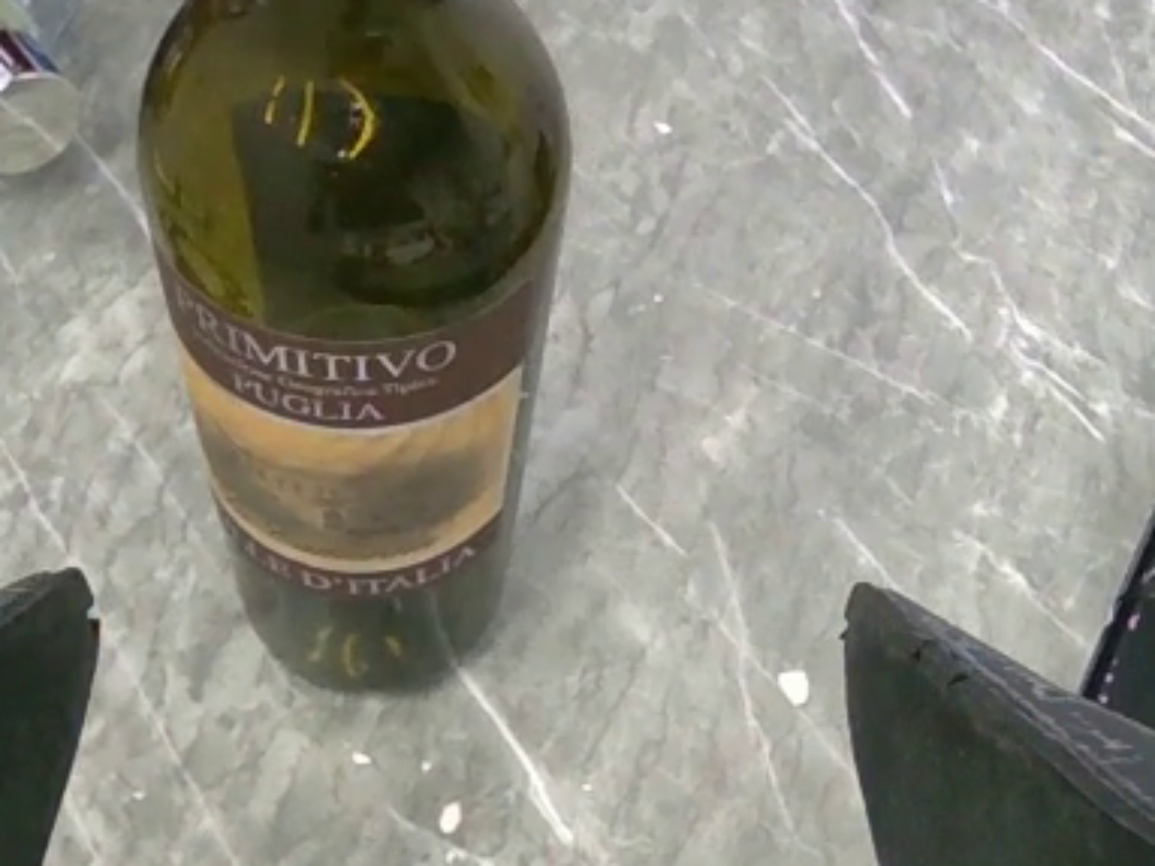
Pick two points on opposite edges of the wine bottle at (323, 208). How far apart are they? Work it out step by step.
Physical span ≈ 6.6 cm
Endpoints: (152, 208), (562, 208)
Span in pixels = 562 - 152 = 410 px
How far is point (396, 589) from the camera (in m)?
0.29
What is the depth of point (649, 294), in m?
0.44
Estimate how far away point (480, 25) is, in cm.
19.7
